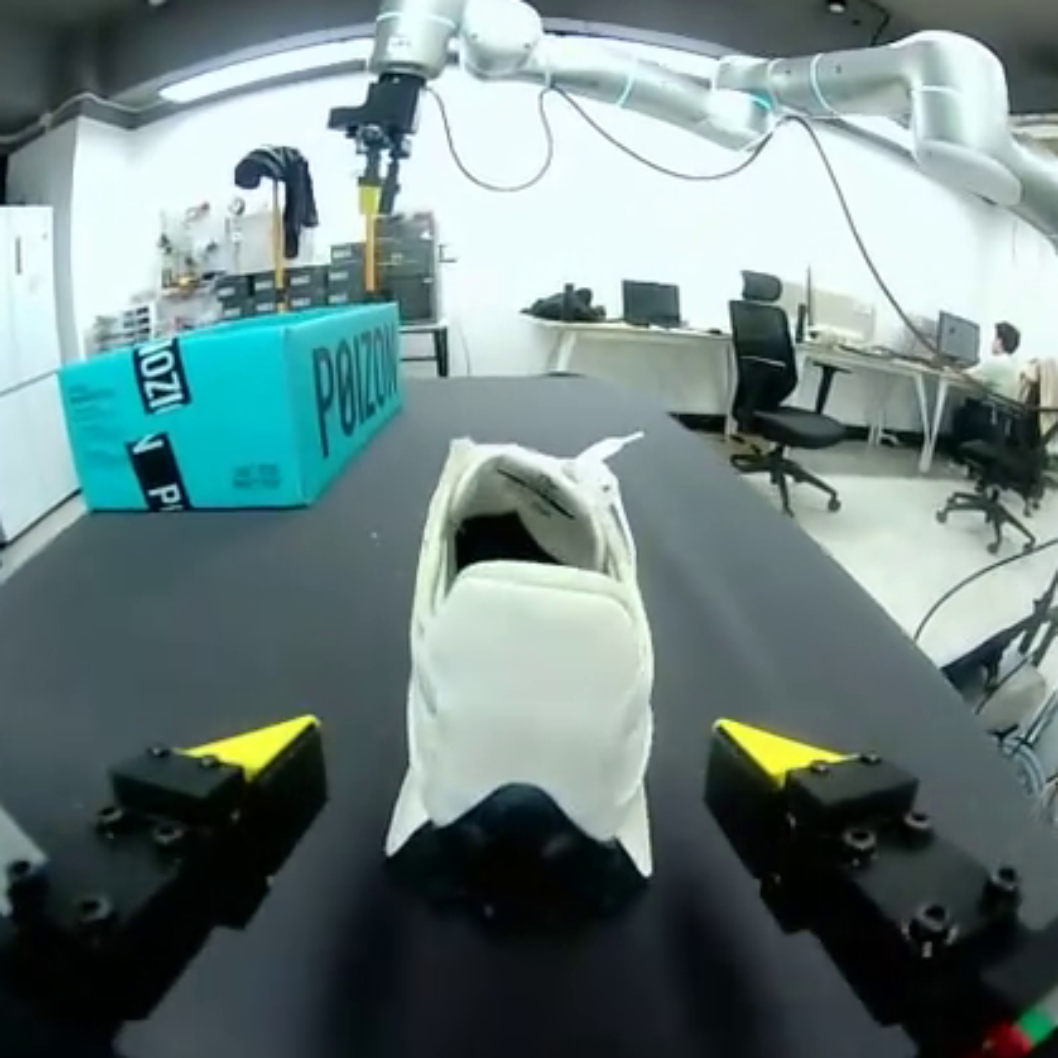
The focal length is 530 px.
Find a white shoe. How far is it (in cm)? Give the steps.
Pixel: (534, 655)
Edges: (412, 656), (650, 656)
Span in the image = 650 - 412 = 238 px
Real span ≈ 5.3 cm
Depth = focal length × real span / span in the image = 530 × 5.3 / 238 = 11.8 cm
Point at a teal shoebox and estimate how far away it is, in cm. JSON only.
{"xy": [241, 415], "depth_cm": 39.6}
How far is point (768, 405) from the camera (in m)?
2.272
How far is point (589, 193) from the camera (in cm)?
263.0
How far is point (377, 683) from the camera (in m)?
0.249
